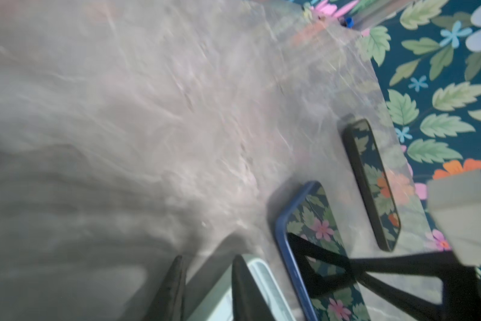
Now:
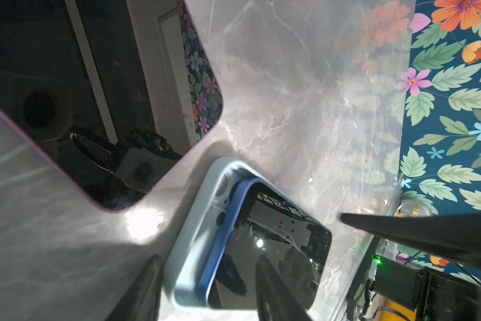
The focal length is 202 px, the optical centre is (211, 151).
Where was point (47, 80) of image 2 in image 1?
out of view
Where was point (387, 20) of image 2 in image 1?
hidden
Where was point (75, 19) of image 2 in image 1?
out of view
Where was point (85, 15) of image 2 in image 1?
out of view
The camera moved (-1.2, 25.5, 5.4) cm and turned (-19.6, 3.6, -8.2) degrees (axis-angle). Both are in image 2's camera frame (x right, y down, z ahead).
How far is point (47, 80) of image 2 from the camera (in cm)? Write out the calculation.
Match in image 1: out of view, so can't triangulate
Depth ≈ 5.9 cm
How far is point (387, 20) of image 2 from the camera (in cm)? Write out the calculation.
Match in image 1: hidden, so can't triangulate
Depth ≈ 29.1 cm
